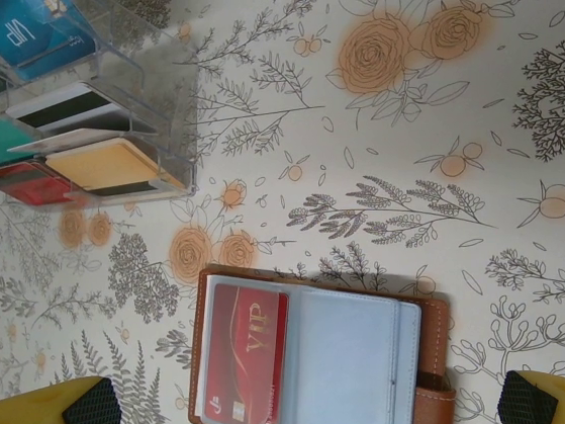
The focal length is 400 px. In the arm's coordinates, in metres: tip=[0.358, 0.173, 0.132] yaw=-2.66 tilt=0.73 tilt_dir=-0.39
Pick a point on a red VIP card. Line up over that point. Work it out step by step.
Red VIP card: pixel (248, 316)
Going straight down, the gripper lands at: (418, 336)
Offset right in the image ≈ -0.101 m
Offset up in the image ≈ 0.007 m
Image right, in the arm's axes = (cos(yaw), sin(yaw)) = (cos(-2.66), sin(-2.66)) = (-0.886, -0.463)
Image up, in the arm's axes = (-sin(yaw), cos(yaw)) = (0.463, -0.886)
Move = offset right × image right + offset up × image up = -0.101 × (-0.886, -0.463) + 0.007 × (0.463, -0.886) = (0.093, 0.041) m
Goal = tip + move = (0.358, 0.173) + (0.093, 0.041) = (0.451, 0.214) m
Length of the move = √(0.093² + 0.041²) = 0.102 m
Lined up to begin with (within 0.02 m)? 0.102 ≥ 0.02, so no
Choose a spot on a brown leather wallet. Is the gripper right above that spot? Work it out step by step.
Brown leather wallet: pixel (435, 400)
Going straight down, the gripper lands at: (418, 336)
Offset right in the image ≈ 0.007 m
Offset up in the image ≈ -0.028 m
Image right, in the arm's axes = (cos(yaw), sin(yaw)) = (cos(-2.66), sin(-2.66)) = (-0.886, -0.463)
Image up, in the arm's axes = (-sin(yaw), cos(yaw)) = (0.463, -0.886)
Move = offset right × image right + offset up × image up = 0.007 × (-0.886, -0.463) + (-0.028) × (0.463, -0.886) = (-0.019, 0.022) m
Goal = tip + move = (0.358, 0.173) + (-0.019, 0.022) = (0.339, 0.195) m
Length of the move = √((-0.019)² + 0.022²) = 0.029 m
Lined up (within 0.02 m)? 0.029 ≥ 0.02, so no
